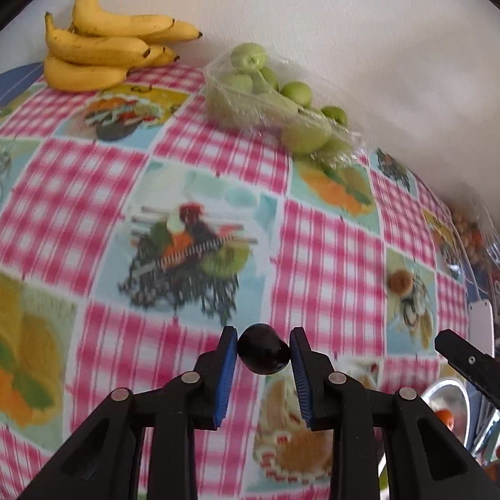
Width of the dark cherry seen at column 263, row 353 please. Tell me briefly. Best guess: 3 cm.
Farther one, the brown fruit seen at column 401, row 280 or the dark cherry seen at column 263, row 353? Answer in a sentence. I think the brown fruit.
